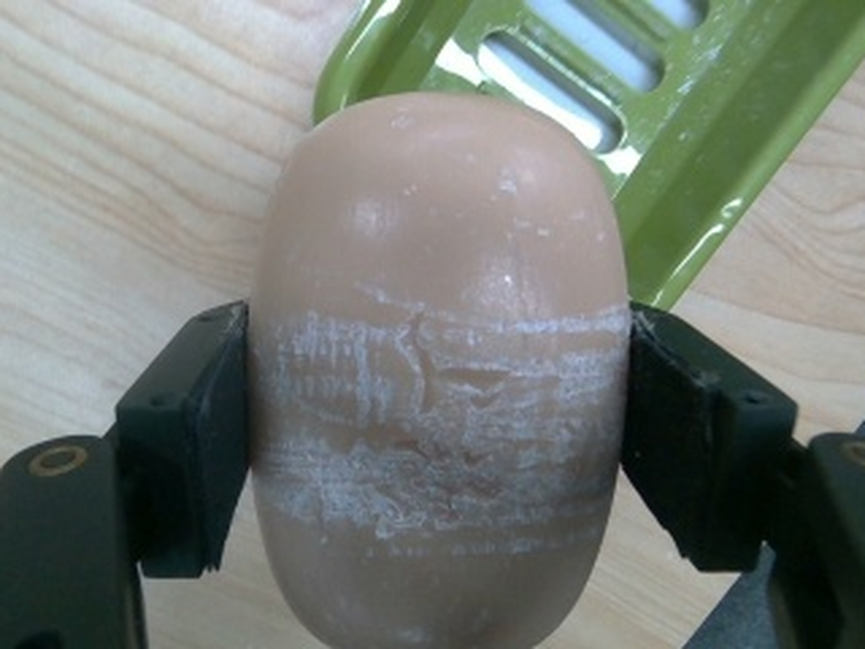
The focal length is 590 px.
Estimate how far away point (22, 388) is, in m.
0.168
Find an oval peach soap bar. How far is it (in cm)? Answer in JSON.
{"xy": [439, 358], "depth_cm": 7.4}
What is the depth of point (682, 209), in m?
0.146
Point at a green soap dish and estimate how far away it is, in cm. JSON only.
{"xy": [690, 85], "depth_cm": 14.7}
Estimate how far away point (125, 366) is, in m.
0.168
